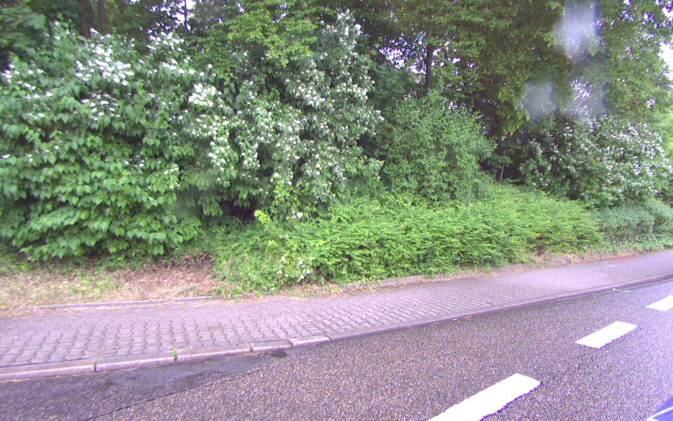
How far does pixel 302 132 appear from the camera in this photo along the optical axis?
7.44 meters

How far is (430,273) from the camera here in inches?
323

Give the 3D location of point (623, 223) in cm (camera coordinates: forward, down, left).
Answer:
(1282, 36, -859)

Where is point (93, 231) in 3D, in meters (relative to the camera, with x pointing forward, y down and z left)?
(6.08, 0.30, 3.58)

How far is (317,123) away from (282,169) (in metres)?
1.31

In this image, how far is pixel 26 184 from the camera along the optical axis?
18.7 feet

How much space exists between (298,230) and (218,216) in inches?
63.7

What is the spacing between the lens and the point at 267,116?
6.59 m

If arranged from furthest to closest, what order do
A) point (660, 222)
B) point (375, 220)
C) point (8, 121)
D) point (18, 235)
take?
point (660, 222), point (375, 220), point (18, 235), point (8, 121)

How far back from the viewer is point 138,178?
611 centimetres

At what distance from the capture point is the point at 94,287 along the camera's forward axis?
592cm

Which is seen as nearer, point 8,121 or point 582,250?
point 8,121

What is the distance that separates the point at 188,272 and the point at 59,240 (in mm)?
1860

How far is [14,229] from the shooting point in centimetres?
594

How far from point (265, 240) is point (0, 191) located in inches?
146

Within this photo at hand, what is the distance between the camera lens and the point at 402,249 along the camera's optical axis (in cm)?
776

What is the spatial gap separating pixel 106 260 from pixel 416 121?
24.6 feet

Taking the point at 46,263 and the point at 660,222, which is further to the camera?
the point at 660,222

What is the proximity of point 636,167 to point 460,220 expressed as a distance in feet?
27.8

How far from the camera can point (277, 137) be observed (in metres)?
6.65

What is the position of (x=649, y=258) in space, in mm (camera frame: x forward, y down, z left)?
(11538, 1252, -8409)

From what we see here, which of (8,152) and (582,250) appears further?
(582,250)

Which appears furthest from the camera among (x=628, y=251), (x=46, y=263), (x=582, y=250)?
(x=628, y=251)
